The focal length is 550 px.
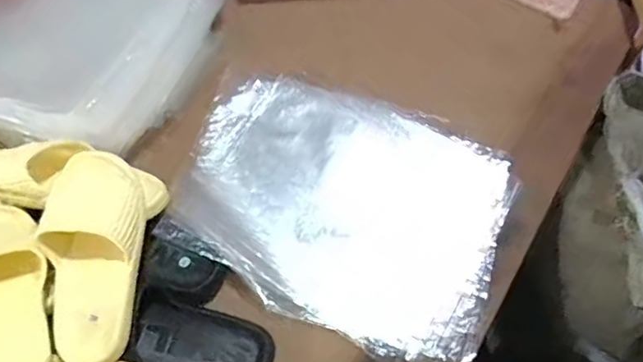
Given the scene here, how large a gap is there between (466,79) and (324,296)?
41.3 cm

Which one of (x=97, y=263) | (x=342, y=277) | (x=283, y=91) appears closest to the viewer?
(x=97, y=263)

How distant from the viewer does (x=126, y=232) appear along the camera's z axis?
2.081 ft

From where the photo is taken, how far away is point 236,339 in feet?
2.197

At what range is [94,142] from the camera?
0.760m

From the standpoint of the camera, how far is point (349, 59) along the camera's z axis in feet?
2.827

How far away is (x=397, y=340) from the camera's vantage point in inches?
26.34

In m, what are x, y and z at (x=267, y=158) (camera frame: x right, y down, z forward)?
(-0.072, -0.029, 0.776)

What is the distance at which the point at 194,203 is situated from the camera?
725mm

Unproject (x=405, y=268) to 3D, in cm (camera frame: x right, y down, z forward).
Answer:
(11.0, 11.4, 70.1)

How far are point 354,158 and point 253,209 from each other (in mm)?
156

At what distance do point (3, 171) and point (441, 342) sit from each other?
0.592 meters

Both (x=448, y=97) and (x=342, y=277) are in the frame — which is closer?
(x=342, y=277)

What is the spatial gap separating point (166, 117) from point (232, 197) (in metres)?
0.135

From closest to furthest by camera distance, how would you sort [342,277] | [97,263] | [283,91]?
[97,263] < [342,277] < [283,91]

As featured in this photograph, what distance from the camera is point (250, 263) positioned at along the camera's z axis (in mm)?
693

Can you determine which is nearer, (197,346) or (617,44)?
(197,346)

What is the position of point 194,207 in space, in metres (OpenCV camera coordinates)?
(-0.160, 0.035, 0.721)

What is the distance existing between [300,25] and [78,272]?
46.5 centimetres

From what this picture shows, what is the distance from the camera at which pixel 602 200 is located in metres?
0.650

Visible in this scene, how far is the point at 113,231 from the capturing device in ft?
2.045

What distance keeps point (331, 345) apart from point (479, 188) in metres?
0.290

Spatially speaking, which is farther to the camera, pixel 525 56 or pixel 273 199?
pixel 525 56
